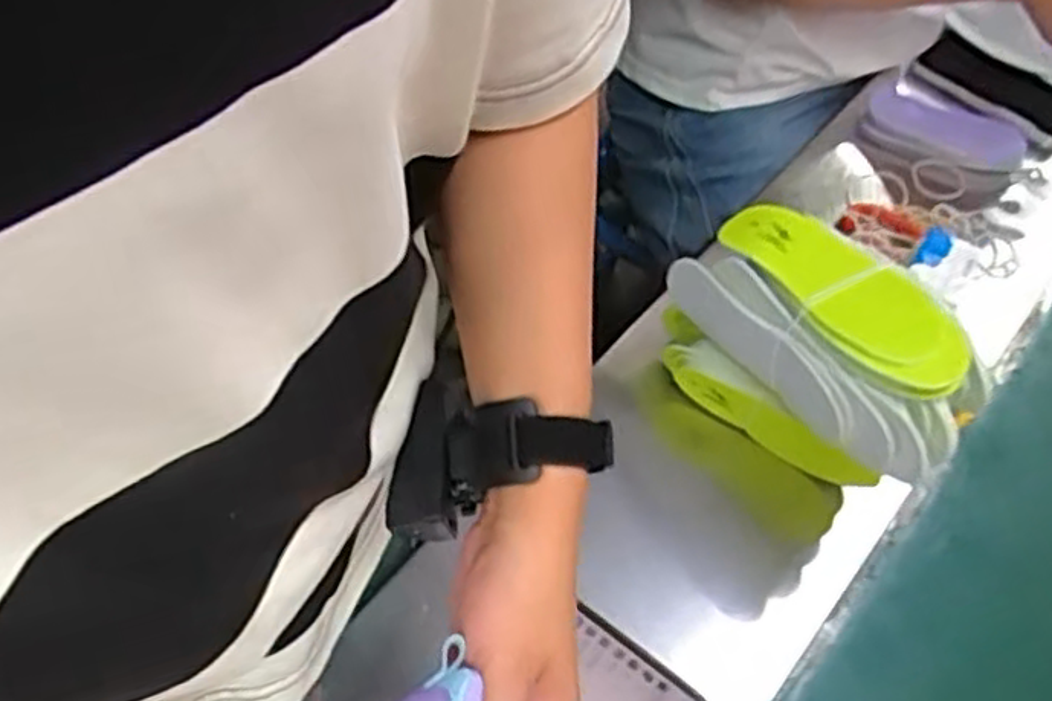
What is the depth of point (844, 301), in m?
0.567
